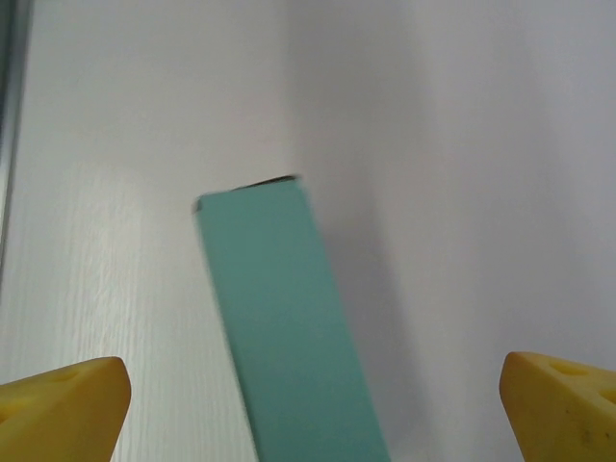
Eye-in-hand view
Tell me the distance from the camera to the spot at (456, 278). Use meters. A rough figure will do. The depth is 0.25 m.
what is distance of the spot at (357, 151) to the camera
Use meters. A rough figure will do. Its depth is about 0.27 m.
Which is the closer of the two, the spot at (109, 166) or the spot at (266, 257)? The spot at (266, 257) is closer.
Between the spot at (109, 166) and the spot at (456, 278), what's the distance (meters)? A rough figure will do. Around 0.24 m.
